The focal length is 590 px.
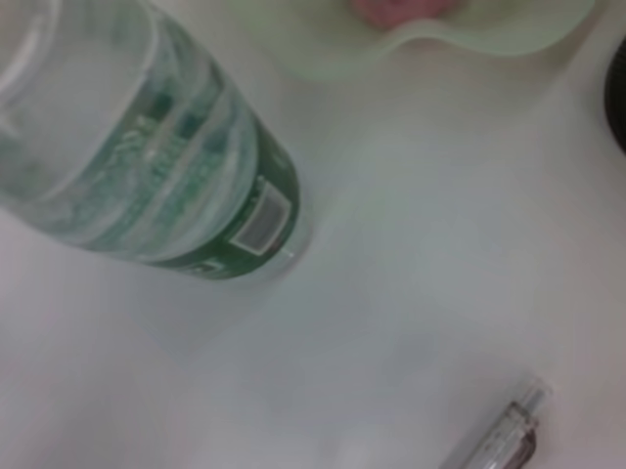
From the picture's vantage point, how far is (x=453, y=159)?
0.23 metres

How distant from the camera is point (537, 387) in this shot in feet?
0.69

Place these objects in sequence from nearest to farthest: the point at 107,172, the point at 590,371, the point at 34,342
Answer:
1. the point at 107,172
2. the point at 590,371
3. the point at 34,342

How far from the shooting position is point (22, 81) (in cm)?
10.6

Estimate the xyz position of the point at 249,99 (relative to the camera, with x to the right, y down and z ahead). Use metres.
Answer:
(-0.030, -0.059, 0.254)

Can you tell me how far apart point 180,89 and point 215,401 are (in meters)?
0.14

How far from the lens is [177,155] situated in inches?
5.21

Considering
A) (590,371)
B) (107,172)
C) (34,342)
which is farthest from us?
(34,342)

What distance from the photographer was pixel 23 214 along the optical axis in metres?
0.13

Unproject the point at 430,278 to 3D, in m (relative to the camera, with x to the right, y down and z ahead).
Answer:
(0.042, 0.016, 0.225)

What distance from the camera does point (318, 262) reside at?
0.23 meters

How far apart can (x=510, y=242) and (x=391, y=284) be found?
47 mm

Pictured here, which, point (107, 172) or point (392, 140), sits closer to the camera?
point (107, 172)

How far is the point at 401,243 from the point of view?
23.0 centimetres

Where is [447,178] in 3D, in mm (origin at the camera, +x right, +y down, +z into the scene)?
(50, -22, 232)

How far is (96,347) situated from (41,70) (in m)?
0.16

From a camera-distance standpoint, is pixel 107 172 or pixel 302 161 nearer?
pixel 107 172

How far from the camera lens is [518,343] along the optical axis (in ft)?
0.70

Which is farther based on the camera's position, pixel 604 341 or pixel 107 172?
pixel 604 341

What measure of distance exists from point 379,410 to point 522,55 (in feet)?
0.49

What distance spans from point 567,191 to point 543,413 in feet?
0.27

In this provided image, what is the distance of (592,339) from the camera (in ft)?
0.69

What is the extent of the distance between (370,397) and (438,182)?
0.284ft
